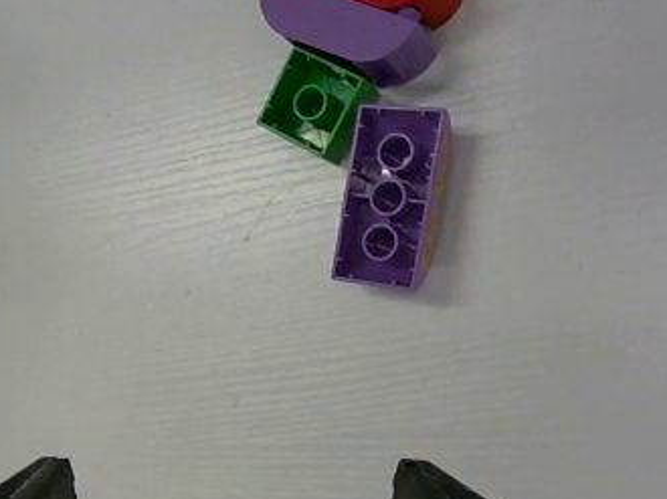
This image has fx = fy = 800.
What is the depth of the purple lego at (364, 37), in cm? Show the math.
True size: about 6.5 cm
Edges: (260, 7), (433, 58)
Apparent size = sqrt((433 - 260)^2 + (58 - 7)^2) = 180 px
Distance from the camera = focal length * true size / apparent size = 800 * 6.5 / 180 = 28.9 cm
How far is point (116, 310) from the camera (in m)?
0.362
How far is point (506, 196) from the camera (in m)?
0.283
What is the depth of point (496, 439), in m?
0.288
